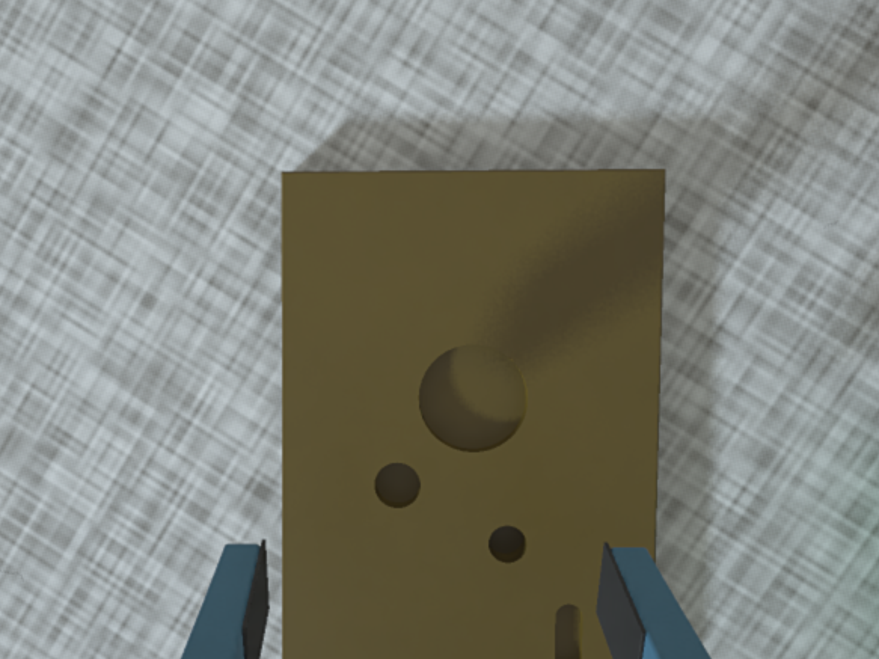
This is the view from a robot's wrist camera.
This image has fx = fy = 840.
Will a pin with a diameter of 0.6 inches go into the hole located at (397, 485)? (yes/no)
No.
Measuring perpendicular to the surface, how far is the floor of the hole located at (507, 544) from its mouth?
Approximately 0.3 inches.
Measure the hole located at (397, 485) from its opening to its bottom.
Approximately 0.2 inches.
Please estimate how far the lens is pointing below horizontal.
Approximately 87°.
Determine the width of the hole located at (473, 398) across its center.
Approximately 0.9 inches.
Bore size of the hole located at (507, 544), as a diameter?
Approximately 0.3 inches.
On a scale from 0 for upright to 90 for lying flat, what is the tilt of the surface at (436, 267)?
Approximately 90°.
